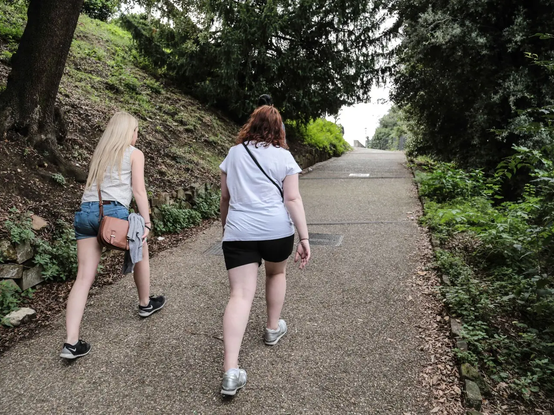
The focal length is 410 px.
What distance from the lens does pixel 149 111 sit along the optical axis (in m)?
9.92

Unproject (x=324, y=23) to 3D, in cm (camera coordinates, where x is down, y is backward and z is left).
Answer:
(-518, -1152, -133)

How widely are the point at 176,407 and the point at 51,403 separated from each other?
0.87 m

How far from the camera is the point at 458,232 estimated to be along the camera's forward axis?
6.13m

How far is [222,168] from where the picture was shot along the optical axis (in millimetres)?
2936

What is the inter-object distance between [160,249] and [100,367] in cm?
297

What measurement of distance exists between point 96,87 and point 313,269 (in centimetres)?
731

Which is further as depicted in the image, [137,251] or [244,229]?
[137,251]

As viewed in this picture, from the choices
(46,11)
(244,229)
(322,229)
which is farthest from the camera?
(322,229)

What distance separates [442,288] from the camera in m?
4.37

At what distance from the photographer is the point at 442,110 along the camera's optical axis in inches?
487

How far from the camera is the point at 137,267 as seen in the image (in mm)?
3659

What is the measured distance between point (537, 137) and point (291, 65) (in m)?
6.19

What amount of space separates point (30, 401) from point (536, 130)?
420 cm

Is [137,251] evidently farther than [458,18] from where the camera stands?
No

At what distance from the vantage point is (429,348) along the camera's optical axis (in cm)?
338

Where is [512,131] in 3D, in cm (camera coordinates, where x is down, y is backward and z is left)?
(-177, -963, -547)

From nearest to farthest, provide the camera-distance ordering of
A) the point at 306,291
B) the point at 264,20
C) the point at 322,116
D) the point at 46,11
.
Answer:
1. the point at 306,291
2. the point at 46,11
3. the point at 264,20
4. the point at 322,116

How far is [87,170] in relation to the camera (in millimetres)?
6189

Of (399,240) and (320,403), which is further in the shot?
(399,240)

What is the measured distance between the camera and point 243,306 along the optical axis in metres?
2.77

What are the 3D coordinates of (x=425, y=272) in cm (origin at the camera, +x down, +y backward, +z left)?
(78, -496, -178)

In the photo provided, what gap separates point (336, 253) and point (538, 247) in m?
2.45
